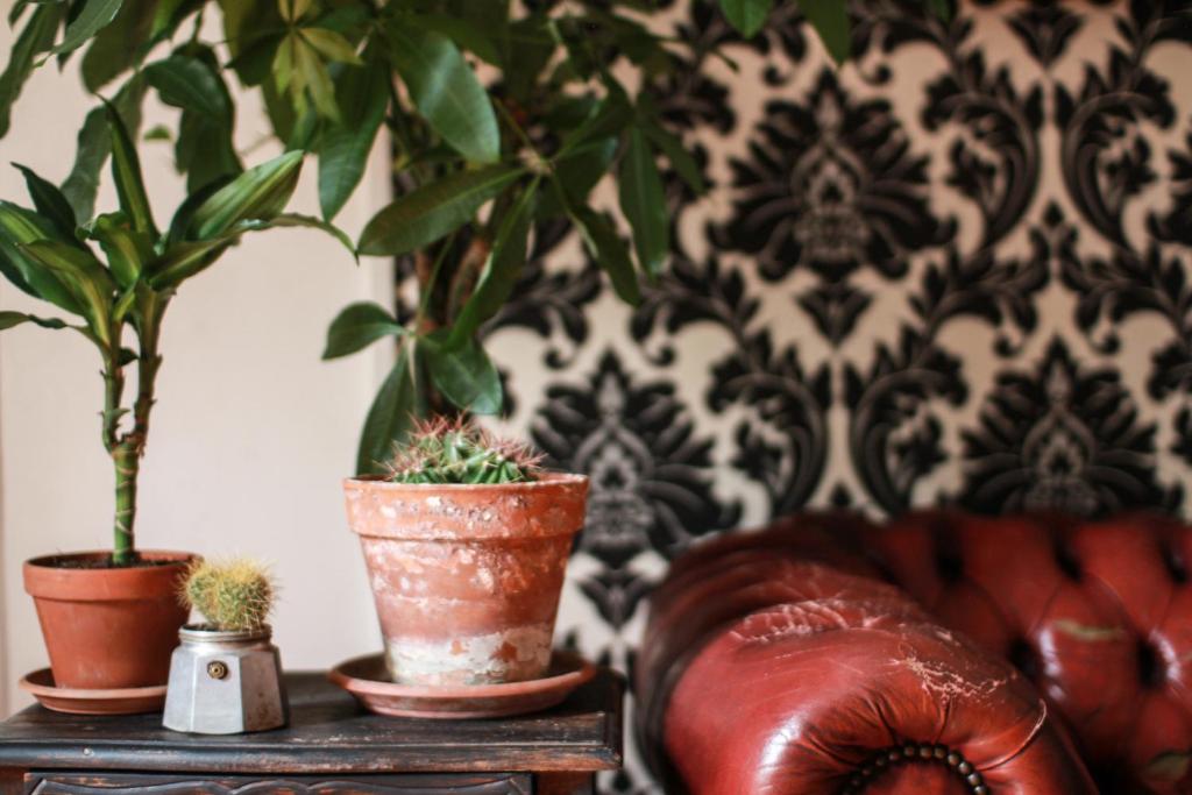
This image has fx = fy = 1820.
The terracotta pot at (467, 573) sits 1.24 metres from the camera.
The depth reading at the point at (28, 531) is 1.65 metres.
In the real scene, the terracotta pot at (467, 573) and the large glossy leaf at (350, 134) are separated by 0.33 metres, point to point.
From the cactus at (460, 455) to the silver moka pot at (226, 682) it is 0.22 metres.
